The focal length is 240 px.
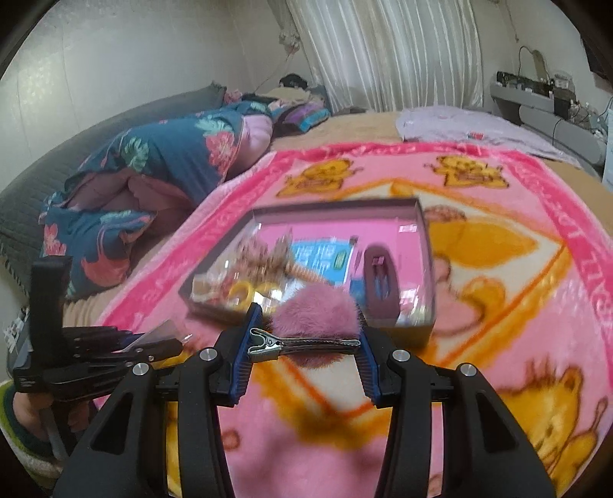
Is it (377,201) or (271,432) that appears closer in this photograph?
(271,432)

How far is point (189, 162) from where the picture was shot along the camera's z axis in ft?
1.76

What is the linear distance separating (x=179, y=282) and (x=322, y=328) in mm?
360

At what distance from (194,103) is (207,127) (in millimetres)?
1381

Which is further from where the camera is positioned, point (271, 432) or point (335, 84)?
point (335, 84)

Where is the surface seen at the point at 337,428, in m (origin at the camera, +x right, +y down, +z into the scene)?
(0.027, 0.140, 0.146)

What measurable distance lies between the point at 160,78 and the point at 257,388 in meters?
2.23

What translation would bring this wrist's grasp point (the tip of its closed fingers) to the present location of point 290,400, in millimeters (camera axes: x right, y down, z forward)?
(-13, 94, 47)

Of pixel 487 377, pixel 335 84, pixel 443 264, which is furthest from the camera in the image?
pixel 335 84

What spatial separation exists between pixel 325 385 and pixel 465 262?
22.1 centimetres

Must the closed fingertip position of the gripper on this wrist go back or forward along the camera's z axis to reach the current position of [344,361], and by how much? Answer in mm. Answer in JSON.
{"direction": "forward", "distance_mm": 69}

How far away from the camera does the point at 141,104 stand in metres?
1.19

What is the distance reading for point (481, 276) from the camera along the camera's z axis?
0.22m

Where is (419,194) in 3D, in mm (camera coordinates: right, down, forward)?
(218, -108, 399)

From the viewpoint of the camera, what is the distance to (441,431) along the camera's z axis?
0.12 m

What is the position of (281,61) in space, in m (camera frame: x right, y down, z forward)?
(-0.277, -2.271, 2.127)

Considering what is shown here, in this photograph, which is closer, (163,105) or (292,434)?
(292,434)

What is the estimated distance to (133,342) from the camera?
171 millimetres

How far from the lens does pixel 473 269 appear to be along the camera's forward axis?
0.765 ft

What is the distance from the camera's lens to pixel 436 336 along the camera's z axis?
0.19 m

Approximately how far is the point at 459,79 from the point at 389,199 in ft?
8.95

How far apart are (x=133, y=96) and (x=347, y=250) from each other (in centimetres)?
192.9

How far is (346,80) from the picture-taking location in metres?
2.13

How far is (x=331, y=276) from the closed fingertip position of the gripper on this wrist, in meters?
0.16

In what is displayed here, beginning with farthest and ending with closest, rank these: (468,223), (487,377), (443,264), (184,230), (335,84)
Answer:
(335,84) → (184,230) → (468,223) → (443,264) → (487,377)

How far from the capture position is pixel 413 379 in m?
0.06

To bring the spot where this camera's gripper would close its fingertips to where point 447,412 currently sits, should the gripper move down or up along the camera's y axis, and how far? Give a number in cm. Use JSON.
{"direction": "down", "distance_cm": 1.9}
